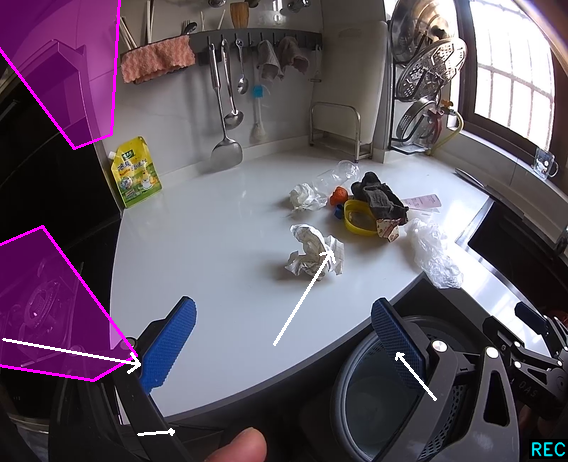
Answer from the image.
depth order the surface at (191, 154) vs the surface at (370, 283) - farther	The surface at (191, 154)
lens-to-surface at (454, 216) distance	38.2 cm
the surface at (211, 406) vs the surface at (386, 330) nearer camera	The surface at (386, 330)
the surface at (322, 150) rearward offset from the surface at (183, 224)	28.5 cm
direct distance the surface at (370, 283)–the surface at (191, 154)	58.4 cm
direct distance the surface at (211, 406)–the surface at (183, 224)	34.4 cm
